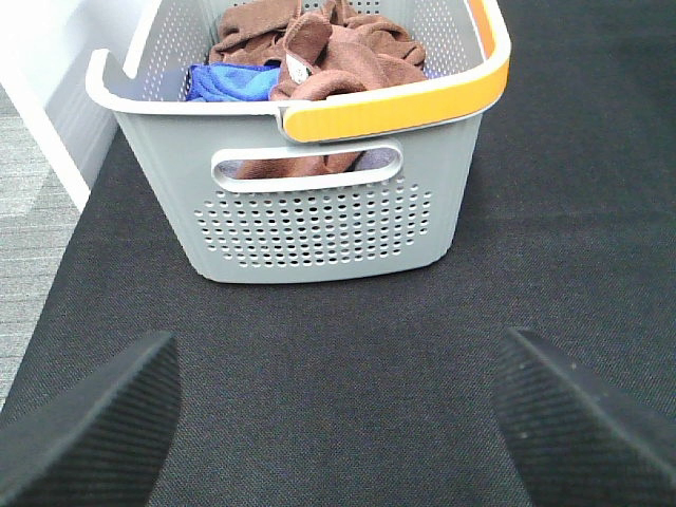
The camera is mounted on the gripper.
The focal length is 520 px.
the pale floor located at 31,223 depth	55.5 in
the blue cloth located at 228,81 depth value	19.9 in
depth to the brown towel located at 317,52	18.9 in
the point at 549,487 z distance from camera	3.8 in
the point at 533,164 depth (from camera)	20.7 in
measured depth of the grey perforated basket located at 317,227	15.1 in
estimated 3D distance, the pale floor located at 31,223 to the blue cloth located at 228,81	45.6 in
the point at 191,453 camera range	14.0 in
